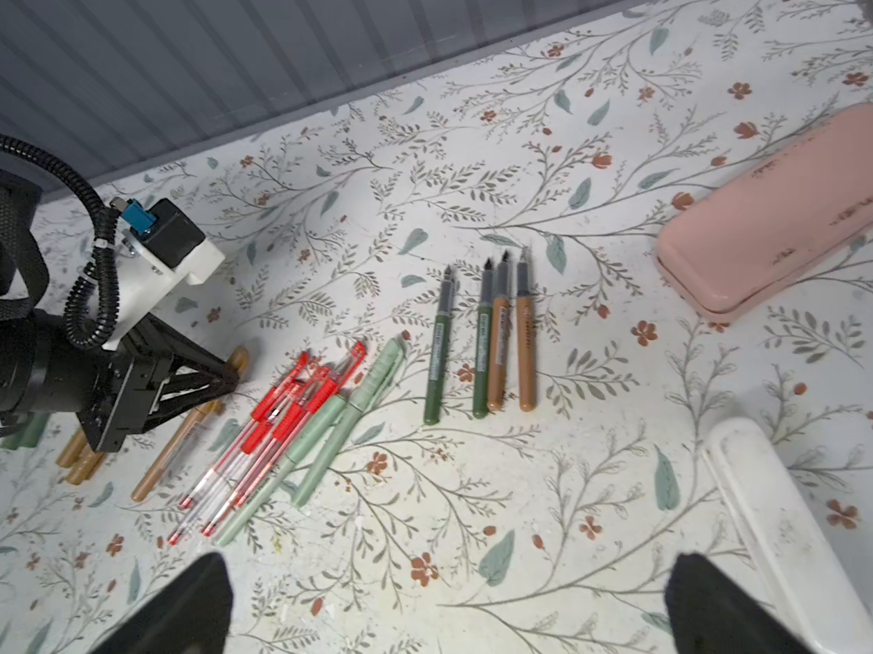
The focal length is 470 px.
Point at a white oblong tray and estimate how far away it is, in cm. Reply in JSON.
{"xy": [784, 535], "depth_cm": 21.9}
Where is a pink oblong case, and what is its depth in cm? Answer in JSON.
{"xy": [806, 212], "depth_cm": 28.6}
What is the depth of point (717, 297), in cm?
28.6
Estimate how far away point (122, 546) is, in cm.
38.1
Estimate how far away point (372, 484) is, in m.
0.337
